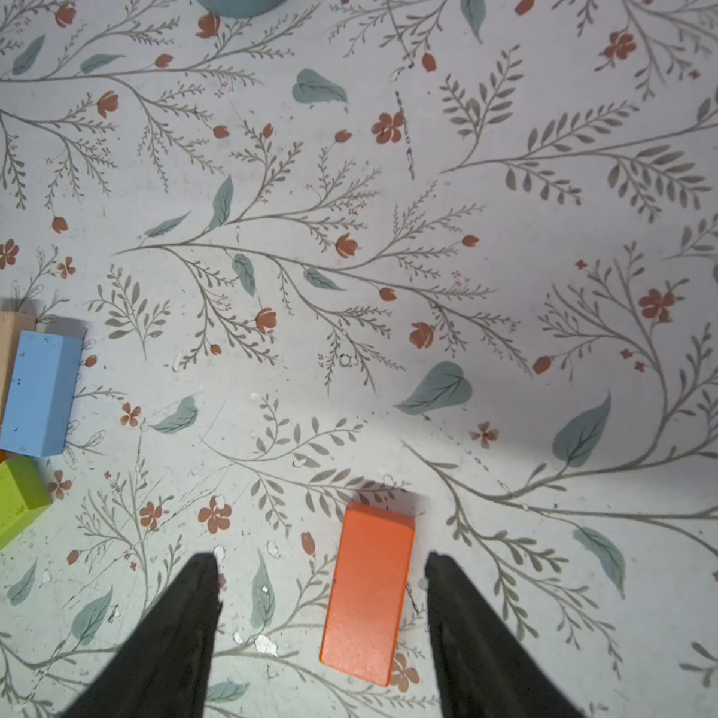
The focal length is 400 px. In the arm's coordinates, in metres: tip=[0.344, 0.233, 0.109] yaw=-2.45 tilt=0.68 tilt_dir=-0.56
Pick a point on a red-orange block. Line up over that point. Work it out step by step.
Red-orange block: at (367, 597)
Going straight down, the gripper lands at: (363, 508)
Gap right in the picture ~ 0.000 m
Gap up in the picture ~ -0.033 m
Picture right, in the arm's axes = (cos(yaw), sin(yaw)) = (cos(-2.45), sin(-2.45)) = (-0.770, -0.638)
Picture up, in the arm's axes = (-sin(yaw), cos(yaw)) = (0.638, -0.770)
Move = gap right * picture right + gap up * picture up = 0.000 * (-0.770, -0.638) + (-0.033) * (0.638, -0.770) = (-0.021, 0.025) m
Target = tip + move = (0.344, 0.233) + (-0.021, 0.025) = (0.323, 0.258) m
Length of the move = sqrt((-0.021)**2 + 0.025**2) = 0.033 m
Lined up before moving (within 0.02 m)? 0.033 >= 0.02, so no
